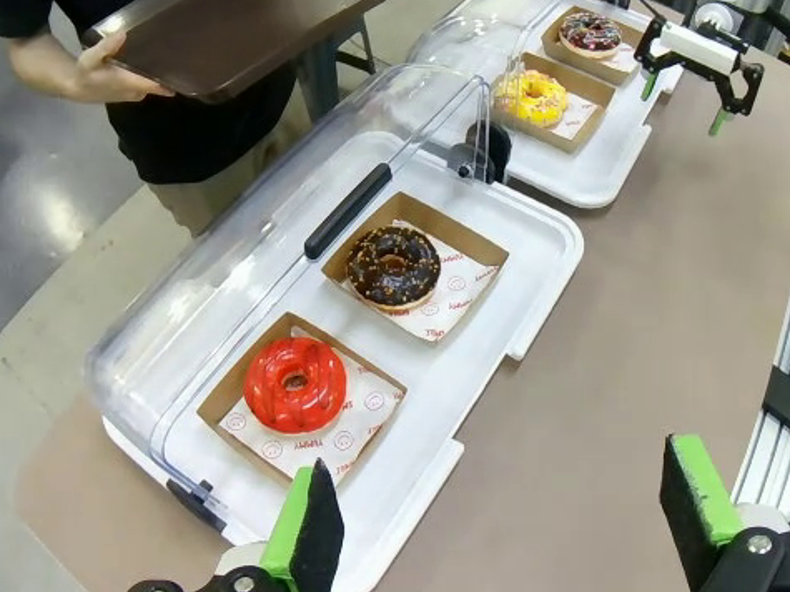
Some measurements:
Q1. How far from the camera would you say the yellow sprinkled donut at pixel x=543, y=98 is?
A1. Depth: 74.3 centimetres.

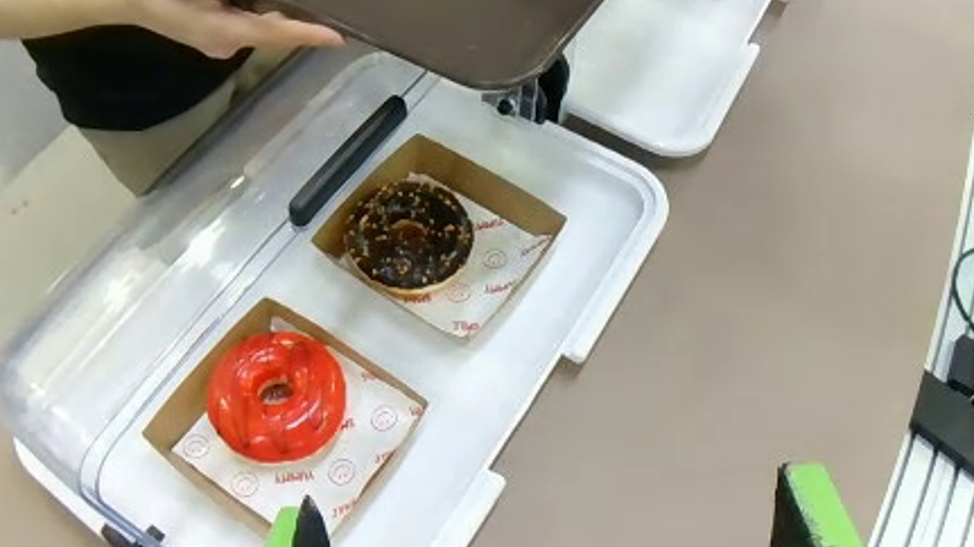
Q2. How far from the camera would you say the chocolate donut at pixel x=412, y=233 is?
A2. Depth: 59.6 centimetres.

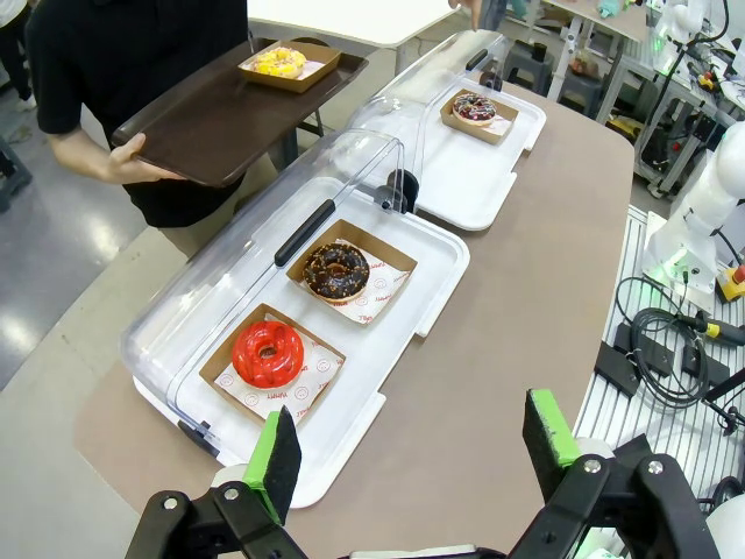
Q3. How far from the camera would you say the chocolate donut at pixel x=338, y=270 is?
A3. Depth: 59.5 centimetres.

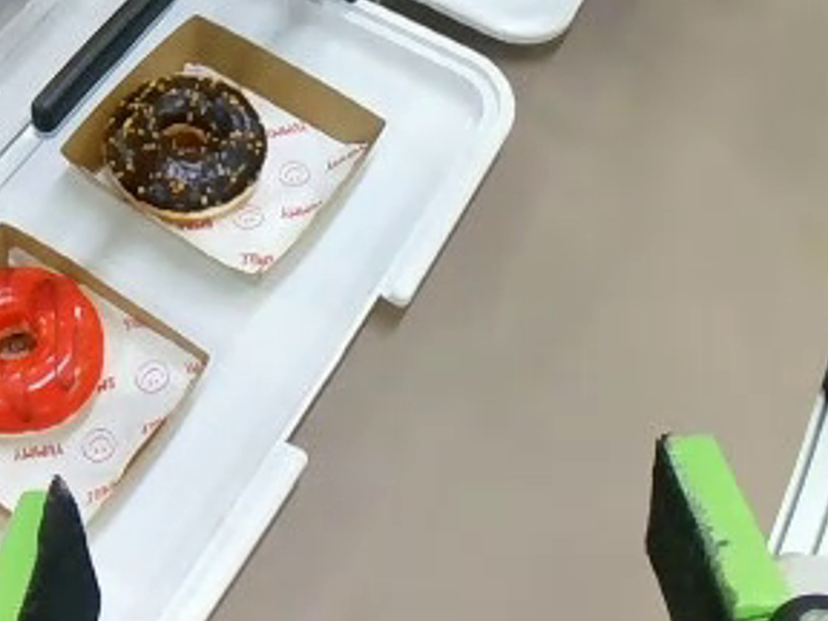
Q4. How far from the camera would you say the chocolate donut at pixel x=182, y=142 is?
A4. Depth: 59.5 centimetres.

